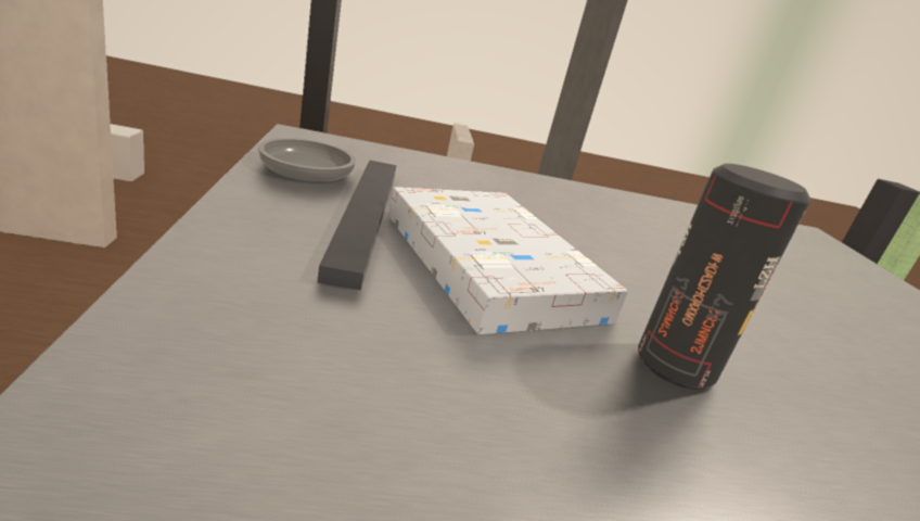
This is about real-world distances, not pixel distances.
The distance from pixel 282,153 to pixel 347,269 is 0.27 m.
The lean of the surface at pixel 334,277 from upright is 0 deg.
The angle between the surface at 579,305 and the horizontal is 90 deg.
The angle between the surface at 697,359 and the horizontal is 90 deg.
